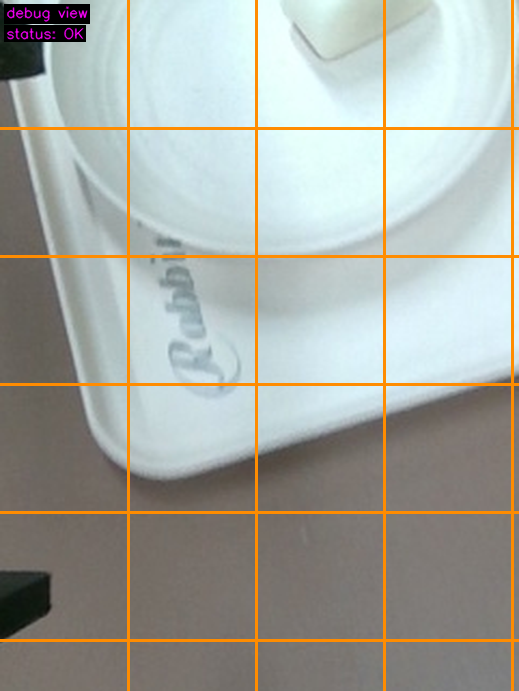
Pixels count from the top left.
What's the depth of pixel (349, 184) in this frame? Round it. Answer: 35 cm
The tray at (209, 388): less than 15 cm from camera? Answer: nope
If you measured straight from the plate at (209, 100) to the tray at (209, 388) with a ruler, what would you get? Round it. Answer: 13 cm
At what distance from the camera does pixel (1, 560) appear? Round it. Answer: 34 cm
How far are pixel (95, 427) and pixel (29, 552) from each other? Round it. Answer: 6 cm
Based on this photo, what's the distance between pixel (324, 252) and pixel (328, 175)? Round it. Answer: 3 cm
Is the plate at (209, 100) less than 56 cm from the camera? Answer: yep
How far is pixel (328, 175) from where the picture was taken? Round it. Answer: 35 cm
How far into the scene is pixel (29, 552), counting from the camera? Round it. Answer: 34 cm
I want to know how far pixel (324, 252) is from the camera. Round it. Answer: 34 cm
